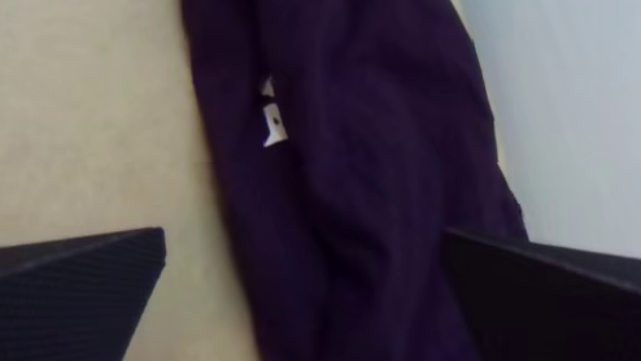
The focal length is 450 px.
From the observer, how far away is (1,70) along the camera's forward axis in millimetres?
125

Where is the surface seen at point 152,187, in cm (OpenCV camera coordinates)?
(-6.5, 0.4, 16.6)

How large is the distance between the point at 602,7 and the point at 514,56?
4.90 inches

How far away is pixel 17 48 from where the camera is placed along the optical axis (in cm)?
13.0

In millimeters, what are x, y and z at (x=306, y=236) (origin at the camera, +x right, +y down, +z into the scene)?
(-6, 24, 191)

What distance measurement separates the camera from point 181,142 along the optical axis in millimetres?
179

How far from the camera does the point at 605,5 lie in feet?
1.284

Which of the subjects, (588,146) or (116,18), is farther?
(588,146)

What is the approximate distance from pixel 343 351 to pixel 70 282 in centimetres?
13.6

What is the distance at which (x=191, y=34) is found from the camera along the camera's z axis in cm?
18.9

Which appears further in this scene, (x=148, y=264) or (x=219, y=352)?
(x=219, y=352)

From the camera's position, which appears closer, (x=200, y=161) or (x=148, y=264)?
(x=148, y=264)

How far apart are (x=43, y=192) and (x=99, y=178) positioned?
23 mm

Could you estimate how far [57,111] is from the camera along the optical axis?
141 millimetres

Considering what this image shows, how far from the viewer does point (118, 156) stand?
6.17 inches

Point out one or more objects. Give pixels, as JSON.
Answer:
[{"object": "dark t-shirt", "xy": [384, 127]}]

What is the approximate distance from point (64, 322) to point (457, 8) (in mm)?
499

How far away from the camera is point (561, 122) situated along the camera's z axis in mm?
450
